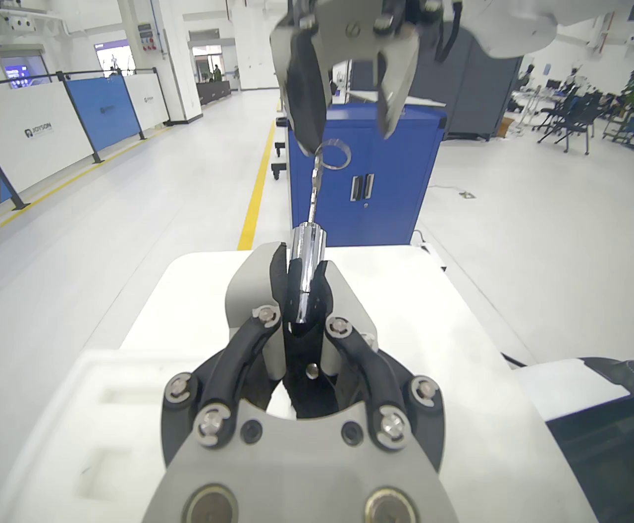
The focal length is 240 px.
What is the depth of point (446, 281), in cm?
47.5
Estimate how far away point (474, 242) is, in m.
1.667
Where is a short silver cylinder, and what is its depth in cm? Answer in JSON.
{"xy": [309, 236], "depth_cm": 12.0}
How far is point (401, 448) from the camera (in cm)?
5.2
